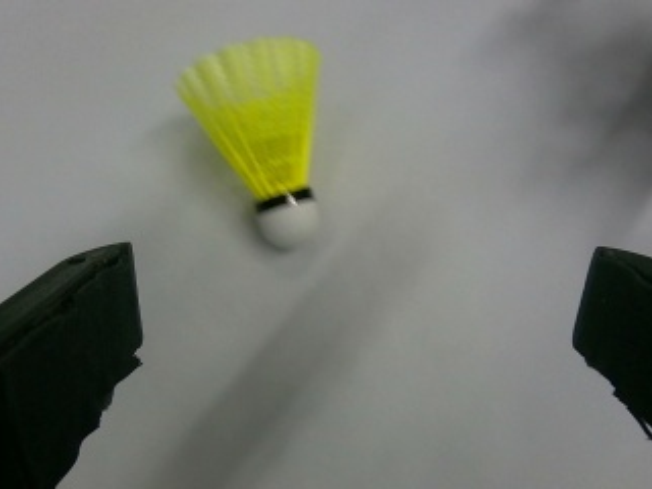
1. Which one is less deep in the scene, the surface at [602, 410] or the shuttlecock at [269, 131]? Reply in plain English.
Of the shuttlecock at [269, 131] and the surface at [602, 410], the one nearer the lens is the shuttlecock at [269, 131].
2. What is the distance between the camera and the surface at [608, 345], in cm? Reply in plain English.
Seen from the camera, the surface at [608, 345] lies at a depth of 8.4 centimeters.
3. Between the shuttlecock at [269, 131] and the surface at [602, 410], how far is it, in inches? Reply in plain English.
The actual distance between the surface at [602, 410] and the shuttlecock at [269, 131] is close to 7.8 inches.
